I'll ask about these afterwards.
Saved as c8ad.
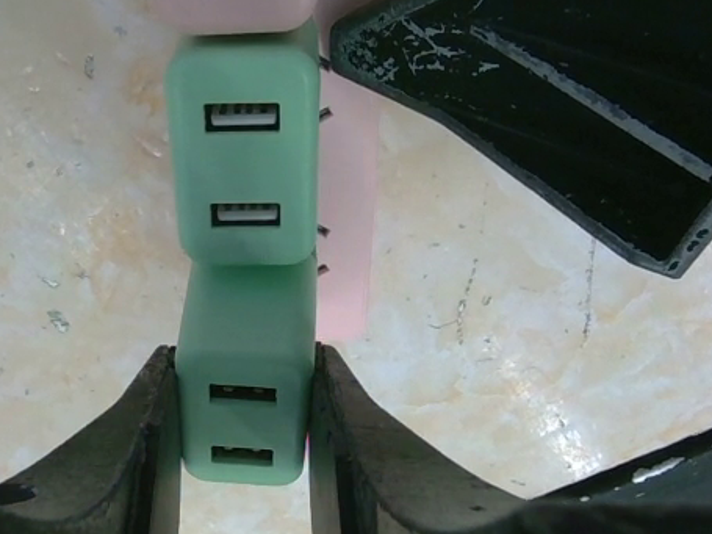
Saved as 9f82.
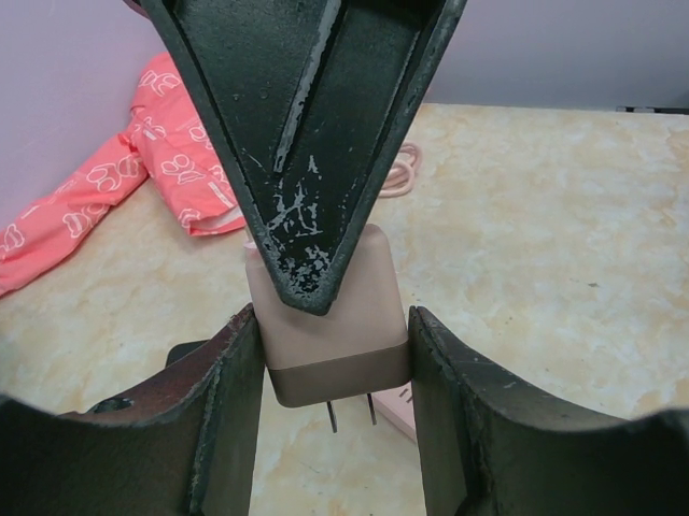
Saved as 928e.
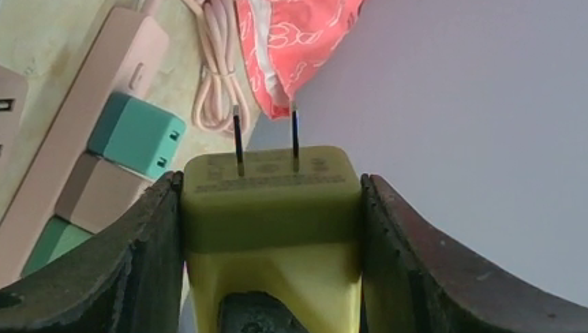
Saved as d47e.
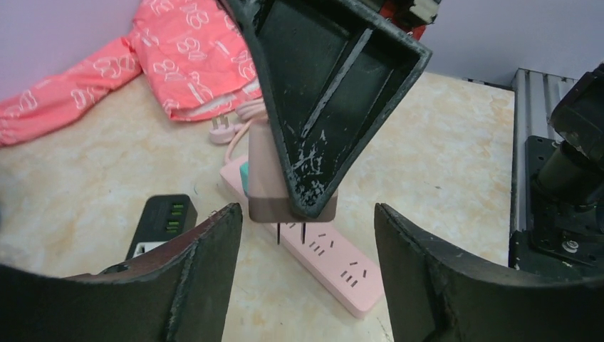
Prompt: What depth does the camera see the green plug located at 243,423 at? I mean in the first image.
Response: 12.6 centimetres

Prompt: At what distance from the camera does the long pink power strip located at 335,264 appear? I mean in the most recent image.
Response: 29.1 centimetres

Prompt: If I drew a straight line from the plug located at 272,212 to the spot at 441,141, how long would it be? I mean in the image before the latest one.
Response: 69.3 centimetres

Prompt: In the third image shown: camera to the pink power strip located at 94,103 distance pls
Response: 35.6 centimetres

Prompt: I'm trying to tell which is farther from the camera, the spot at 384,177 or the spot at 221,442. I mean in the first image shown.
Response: the spot at 384,177

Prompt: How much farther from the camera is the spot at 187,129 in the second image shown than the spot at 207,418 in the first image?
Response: 47.9 centimetres

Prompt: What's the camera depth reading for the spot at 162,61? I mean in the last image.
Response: 51.5 centimetres

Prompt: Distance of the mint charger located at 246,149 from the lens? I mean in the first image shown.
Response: 11.4 centimetres

